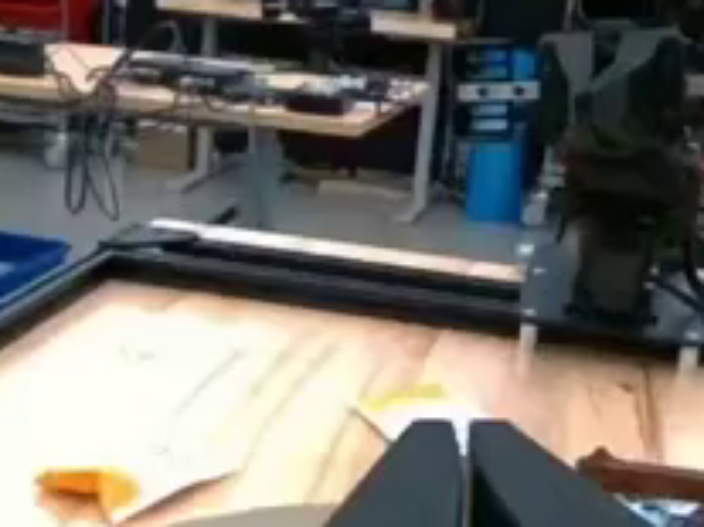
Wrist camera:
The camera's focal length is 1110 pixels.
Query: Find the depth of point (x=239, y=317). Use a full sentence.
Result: From the viewpoint of this photo, point (x=239, y=317) is 748 millimetres away.
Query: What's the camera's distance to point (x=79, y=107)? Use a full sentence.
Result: The depth of point (x=79, y=107) is 2083 millimetres.
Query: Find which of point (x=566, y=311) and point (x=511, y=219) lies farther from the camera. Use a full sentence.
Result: Between point (x=566, y=311) and point (x=511, y=219), the more distant from the lens is point (x=511, y=219).
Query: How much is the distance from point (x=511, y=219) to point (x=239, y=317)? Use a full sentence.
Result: A straight line from point (x=511, y=219) to point (x=239, y=317) would be 3245 millimetres long.
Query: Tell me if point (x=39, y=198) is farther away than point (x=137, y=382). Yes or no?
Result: yes
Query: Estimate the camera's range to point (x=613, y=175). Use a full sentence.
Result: Point (x=613, y=175) sits 715 millimetres from the camera.
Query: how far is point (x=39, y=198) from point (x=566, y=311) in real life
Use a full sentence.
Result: The vector from point (x=566, y=311) to point (x=39, y=198) has a length of 3247 millimetres.
